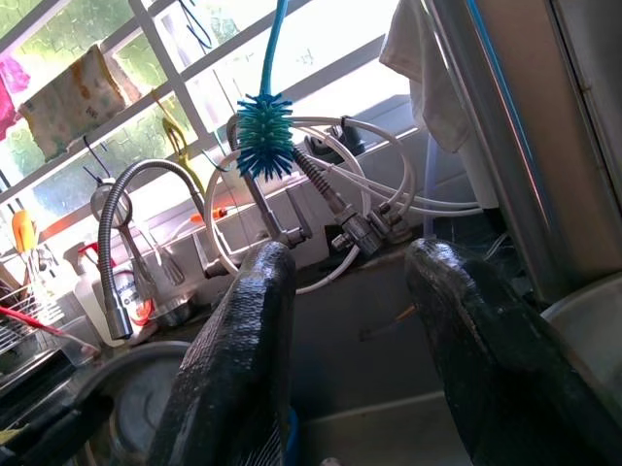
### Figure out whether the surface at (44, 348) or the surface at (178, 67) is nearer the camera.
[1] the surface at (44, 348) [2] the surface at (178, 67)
2

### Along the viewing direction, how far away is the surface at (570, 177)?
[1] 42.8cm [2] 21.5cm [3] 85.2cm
2

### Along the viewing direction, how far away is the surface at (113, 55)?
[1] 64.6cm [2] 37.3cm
1

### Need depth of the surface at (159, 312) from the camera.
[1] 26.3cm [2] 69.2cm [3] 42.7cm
2

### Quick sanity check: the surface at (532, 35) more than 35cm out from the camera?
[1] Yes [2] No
2

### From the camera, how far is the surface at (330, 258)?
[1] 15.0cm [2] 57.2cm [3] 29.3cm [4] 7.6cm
2

